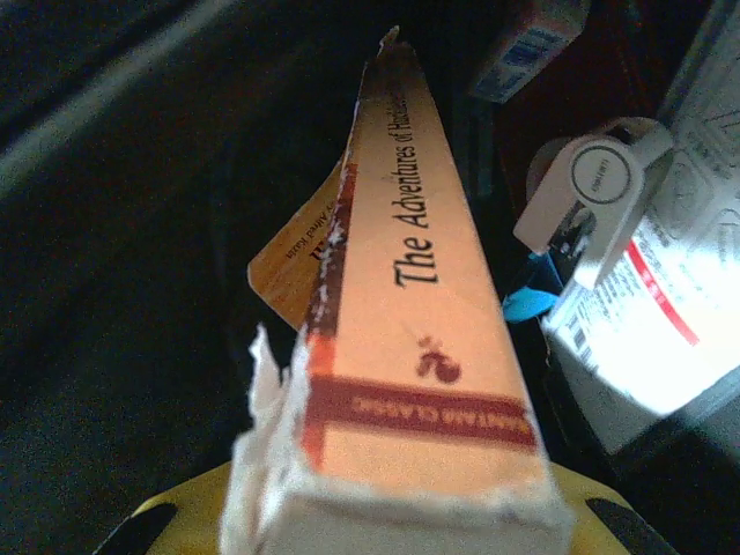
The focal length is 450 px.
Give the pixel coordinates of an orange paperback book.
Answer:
[416,301]

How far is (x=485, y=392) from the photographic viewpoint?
5.6 cm

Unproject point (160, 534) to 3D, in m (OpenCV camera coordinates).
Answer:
(-0.027, 0.032, 0.056)

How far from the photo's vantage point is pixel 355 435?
5.1 cm

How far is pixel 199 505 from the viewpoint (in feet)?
0.20

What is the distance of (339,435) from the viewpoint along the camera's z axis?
0.166 ft

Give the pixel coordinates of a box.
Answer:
[534,32]

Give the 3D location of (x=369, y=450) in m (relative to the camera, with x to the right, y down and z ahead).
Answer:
(0.000, 0.019, 0.050)

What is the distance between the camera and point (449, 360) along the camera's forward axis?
0.06 m

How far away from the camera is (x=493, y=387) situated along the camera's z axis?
57 mm

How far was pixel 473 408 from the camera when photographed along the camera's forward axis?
0.178 feet

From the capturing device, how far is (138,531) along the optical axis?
0.188 feet
